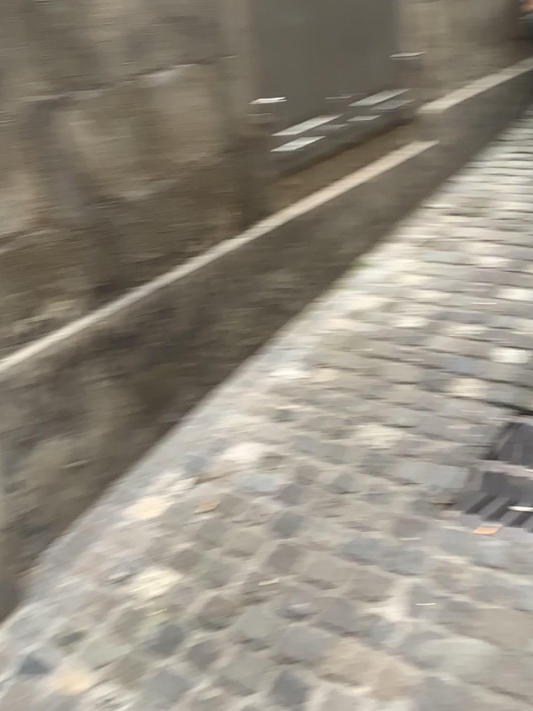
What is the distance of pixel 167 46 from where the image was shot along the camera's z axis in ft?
8.16

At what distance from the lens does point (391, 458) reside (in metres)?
2.42

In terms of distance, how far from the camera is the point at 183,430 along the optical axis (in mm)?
2692

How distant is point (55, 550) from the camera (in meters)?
2.29

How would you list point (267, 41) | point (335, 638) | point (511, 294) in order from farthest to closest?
point (511, 294), point (267, 41), point (335, 638)

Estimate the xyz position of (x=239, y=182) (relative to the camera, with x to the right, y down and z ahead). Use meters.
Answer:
(-0.09, -0.59, 2.88)

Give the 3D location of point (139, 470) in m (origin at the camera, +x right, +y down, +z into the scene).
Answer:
(-0.38, 0.34, 2.55)

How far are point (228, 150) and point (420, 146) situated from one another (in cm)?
151

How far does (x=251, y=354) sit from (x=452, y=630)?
1.34 meters

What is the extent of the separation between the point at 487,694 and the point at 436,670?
0.37 feet

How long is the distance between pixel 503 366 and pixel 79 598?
4.80ft

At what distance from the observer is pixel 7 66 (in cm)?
202

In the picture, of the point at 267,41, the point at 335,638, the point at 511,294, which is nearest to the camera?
the point at 335,638

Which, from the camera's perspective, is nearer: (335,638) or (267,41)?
(335,638)

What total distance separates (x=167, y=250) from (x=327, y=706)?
1401 mm

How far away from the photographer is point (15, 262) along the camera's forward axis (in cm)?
212

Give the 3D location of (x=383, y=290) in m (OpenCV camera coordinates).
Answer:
(0.45, -0.25, 3.29)

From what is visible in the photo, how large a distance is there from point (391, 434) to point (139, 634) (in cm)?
93

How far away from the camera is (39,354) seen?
7.28 ft

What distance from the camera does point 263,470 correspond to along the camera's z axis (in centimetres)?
246

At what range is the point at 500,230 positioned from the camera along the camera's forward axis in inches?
143
